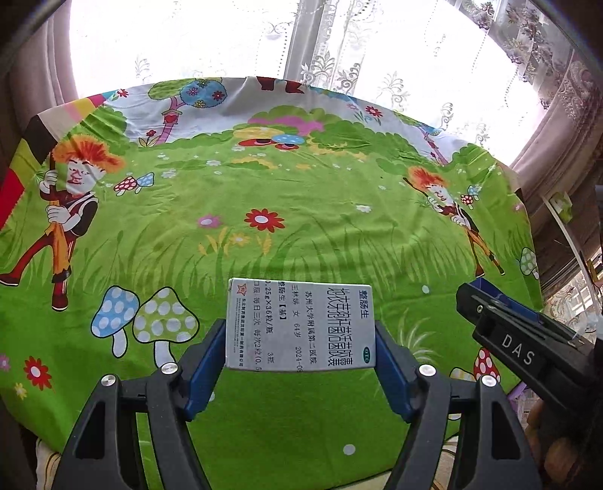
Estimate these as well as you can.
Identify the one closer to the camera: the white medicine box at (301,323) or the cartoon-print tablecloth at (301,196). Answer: The white medicine box.
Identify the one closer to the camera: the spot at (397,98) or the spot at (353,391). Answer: The spot at (353,391).
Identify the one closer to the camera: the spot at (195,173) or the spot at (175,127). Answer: The spot at (195,173).
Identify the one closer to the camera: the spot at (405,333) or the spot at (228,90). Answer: The spot at (405,333).
